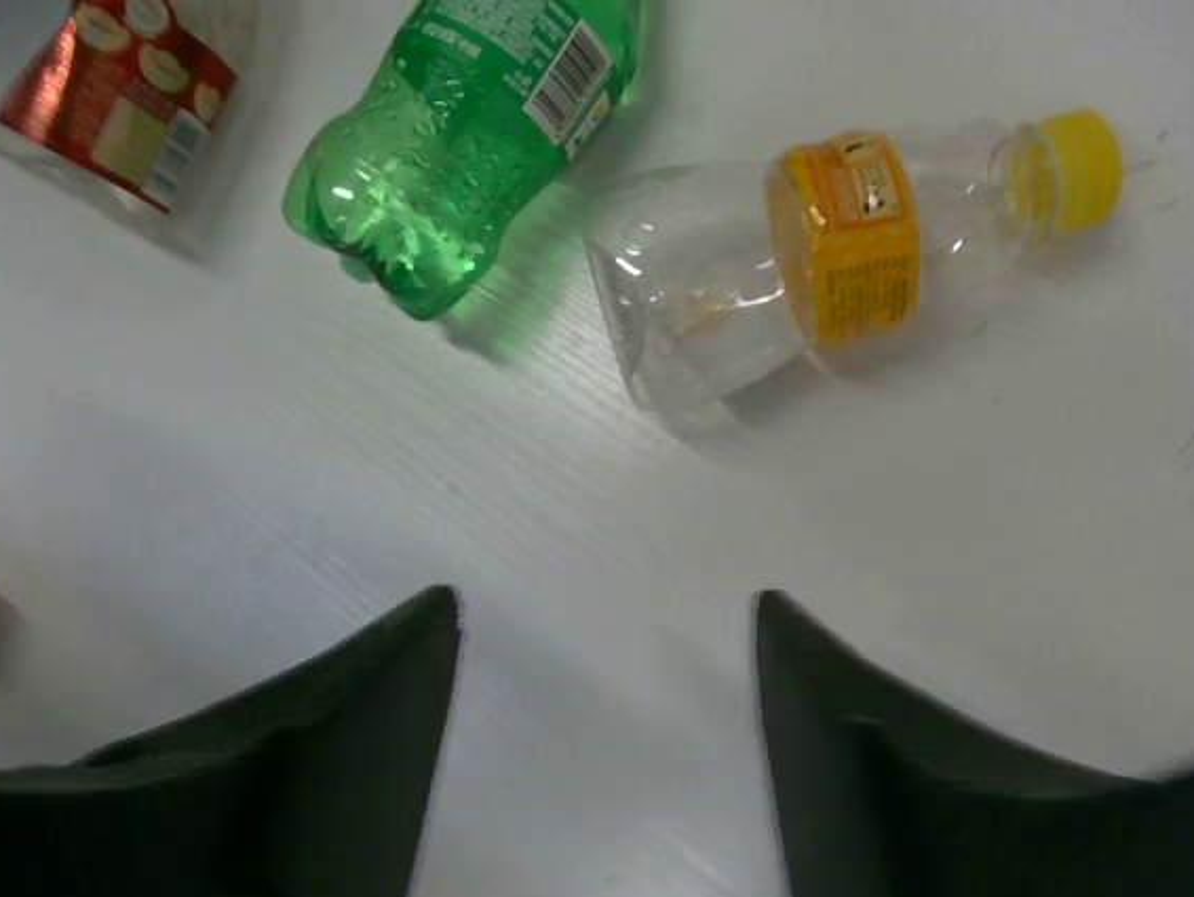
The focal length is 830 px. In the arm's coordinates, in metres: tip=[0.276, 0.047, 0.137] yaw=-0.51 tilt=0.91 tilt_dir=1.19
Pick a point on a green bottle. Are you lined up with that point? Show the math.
Green bottle: pixel (486, 93)
Where the gripper would land if lowered vertically: (682, 569)
Offset right in the picture ≈ -0.048 m
Offset up in the picture ≈ 0.135 m
Picture right, in the arm's axes = (cos(yaw), sin(yaw)) = (cos(-0.51), sin(-0.51)) = (0.873, -0.488)
Picture up, in the arm's axes = (-sin(yaw), cos(yaw)) = (0.488, 0.873)
Move = offset right × picture right + offset up × picture up = -0.048 × (0.873, -0.488) + 0.135 × (0.488, 0.873) = (0.024, 0.141) m
New position = tip + move = (0.276, 0.047) + (0.024, 0.141) = (0.300, 0.188) m
Distance to move = √(0.024² + 0.141²) = 0.143 m
Lined up (within 0.02 m)? 0.143 ≥ 0.02, so no
